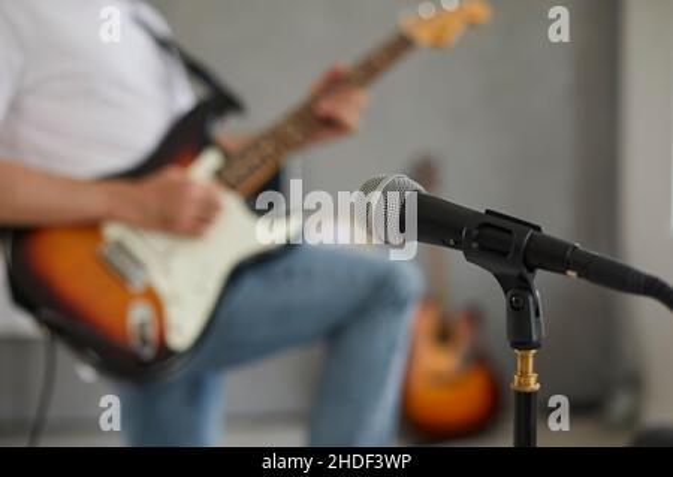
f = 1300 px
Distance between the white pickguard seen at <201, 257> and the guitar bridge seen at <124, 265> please 0.12m
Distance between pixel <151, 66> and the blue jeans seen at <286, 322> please 0.45m
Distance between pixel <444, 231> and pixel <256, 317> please 0.67m
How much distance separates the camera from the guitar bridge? 1.95m
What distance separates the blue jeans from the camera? 1.98m
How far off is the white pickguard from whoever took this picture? 1.98m
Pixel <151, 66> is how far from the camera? 2.03m
